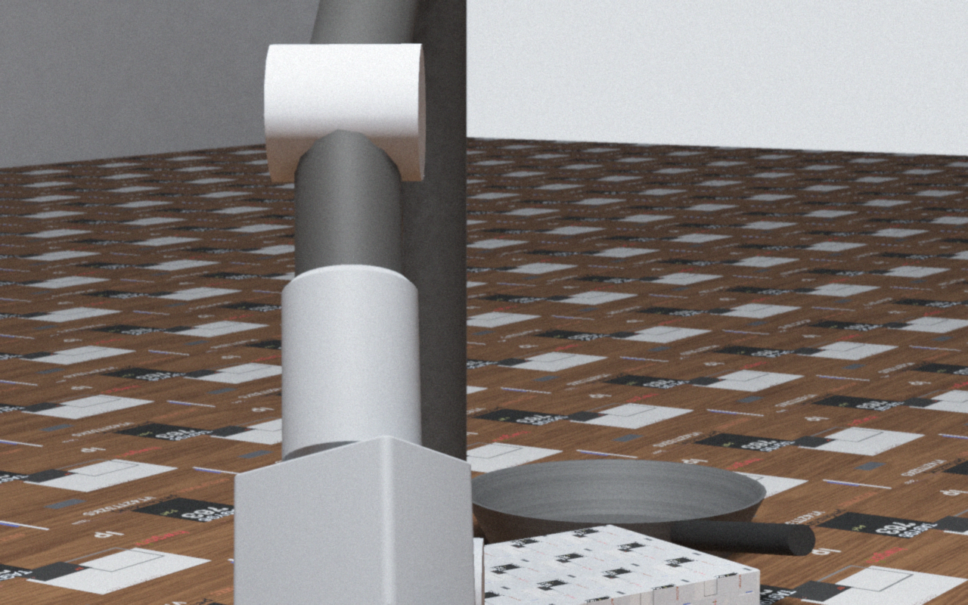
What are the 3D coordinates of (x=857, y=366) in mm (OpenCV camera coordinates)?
(431, 74, 2755)

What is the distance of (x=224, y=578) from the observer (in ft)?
5.87

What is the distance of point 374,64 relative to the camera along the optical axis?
0.88 metres

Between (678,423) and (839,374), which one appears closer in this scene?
(678,423)

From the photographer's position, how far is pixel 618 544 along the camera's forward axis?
1.63 m

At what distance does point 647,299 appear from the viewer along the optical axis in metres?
3.35

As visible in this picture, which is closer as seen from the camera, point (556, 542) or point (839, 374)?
point (556, 542)

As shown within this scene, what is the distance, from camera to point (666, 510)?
1968 mm

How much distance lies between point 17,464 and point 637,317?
1.15m

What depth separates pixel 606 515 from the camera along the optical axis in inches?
77.74

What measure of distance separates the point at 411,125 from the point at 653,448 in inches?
56.48

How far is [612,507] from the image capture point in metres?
1.98

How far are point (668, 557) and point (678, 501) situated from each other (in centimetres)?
37.1

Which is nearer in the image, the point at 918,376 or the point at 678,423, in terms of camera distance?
the point at 678,423

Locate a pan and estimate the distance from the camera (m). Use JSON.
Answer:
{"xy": [633, 503], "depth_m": 1.980}

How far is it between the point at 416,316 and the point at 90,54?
5336 millimetres

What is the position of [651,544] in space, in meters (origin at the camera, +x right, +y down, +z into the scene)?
(0.115, 0.165, 1.635)

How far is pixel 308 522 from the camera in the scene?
0.82 meters
